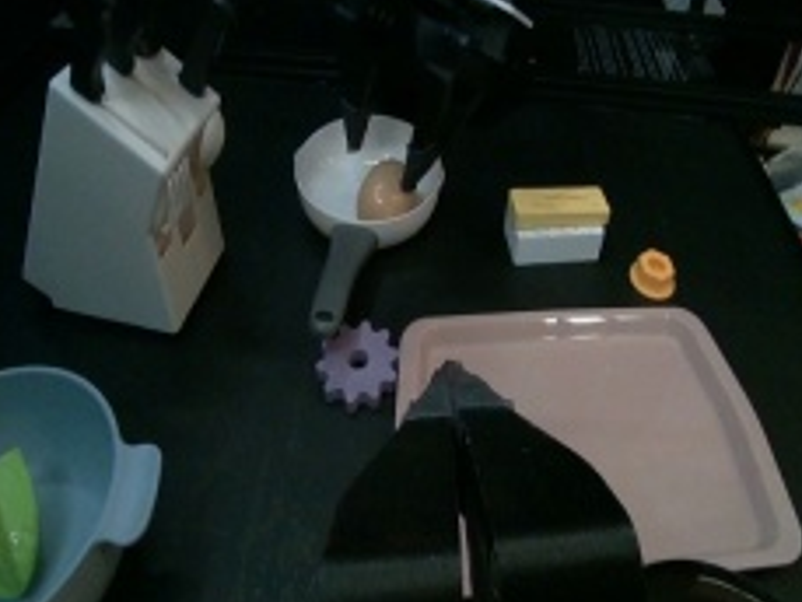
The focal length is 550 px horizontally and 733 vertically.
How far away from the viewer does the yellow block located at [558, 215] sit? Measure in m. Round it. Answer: 0.40 m
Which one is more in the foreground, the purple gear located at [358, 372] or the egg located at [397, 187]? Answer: The purple gear
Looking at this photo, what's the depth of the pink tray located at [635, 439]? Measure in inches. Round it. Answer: 13 in
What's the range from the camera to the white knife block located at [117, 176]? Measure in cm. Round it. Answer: 30 cm
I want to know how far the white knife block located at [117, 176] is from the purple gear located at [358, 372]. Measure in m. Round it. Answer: 0.16 m
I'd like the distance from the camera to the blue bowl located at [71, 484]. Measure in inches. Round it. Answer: 11 in
